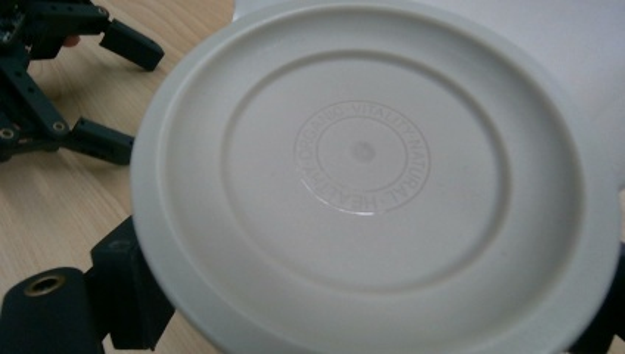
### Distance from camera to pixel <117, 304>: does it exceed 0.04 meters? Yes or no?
yes

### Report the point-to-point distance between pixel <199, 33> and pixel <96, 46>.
0.090 meters

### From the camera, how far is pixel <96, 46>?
0.283 meters

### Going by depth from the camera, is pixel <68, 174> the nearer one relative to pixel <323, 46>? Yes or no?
no

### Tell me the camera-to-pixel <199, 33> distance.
0.296 meters

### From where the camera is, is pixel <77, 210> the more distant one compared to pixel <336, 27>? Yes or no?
yes

